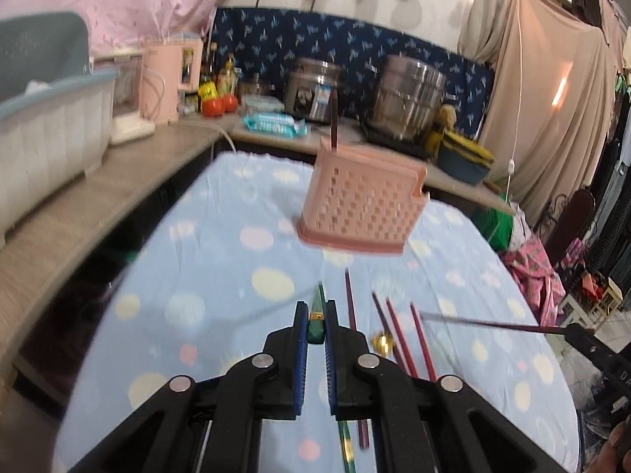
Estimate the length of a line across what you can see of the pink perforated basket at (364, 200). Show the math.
True span ≈ 16.6 cm
Edge pixels: (352, 250), (381, 149)
Apparent span = sqrt((381 - 352)^2 + (250 - 149)^2) = 105 px
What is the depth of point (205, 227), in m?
0.371
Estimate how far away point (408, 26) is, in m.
1.009
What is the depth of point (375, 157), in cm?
39.7
